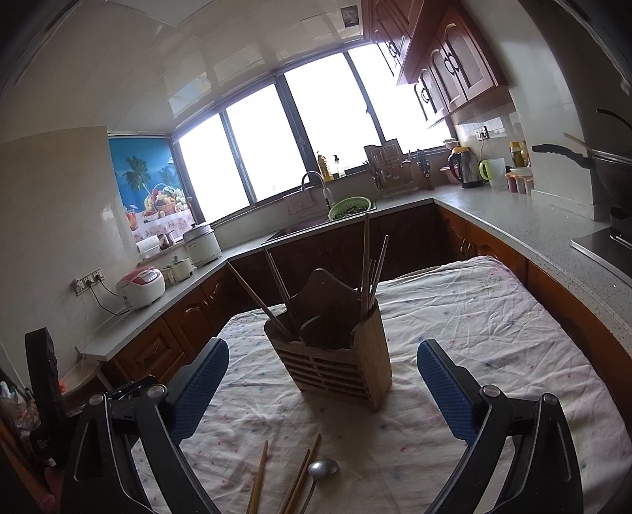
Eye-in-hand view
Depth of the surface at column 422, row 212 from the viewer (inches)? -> 50.4
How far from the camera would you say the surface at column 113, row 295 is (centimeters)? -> 116.3
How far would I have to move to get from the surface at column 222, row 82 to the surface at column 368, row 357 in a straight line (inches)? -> 95.2
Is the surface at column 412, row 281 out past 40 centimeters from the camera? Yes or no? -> yes
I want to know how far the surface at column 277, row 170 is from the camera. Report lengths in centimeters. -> 211.9
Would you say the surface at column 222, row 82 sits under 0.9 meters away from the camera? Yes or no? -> no
